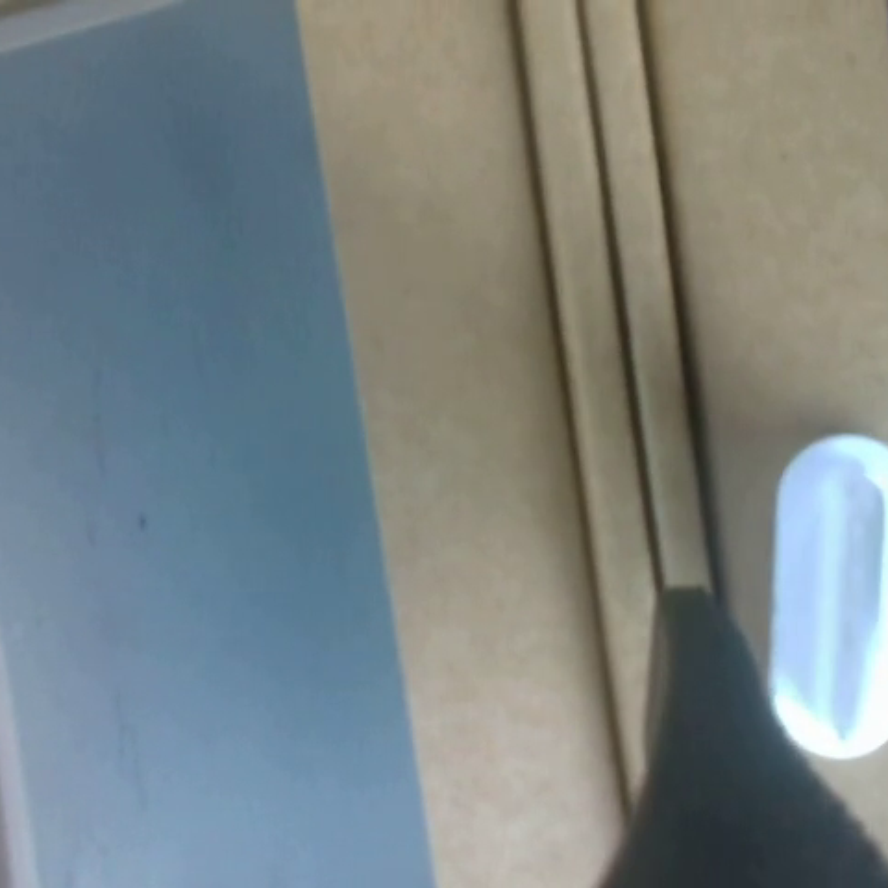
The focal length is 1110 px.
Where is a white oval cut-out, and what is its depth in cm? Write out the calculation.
Position in the image: (848, 498)
Edge pixels: (838, 758), (850, 436)
Size in the image = √((850 - 838)² + (758 - 436)²) = 322 px
Physical size ≈ 4.0 cm
Depth = focal length · physical size / size in the image = 1110 · 4.0 / 322 = 13.8 cm
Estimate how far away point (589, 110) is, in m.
0.13
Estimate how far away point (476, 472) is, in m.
0.13
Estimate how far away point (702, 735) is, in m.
0.08
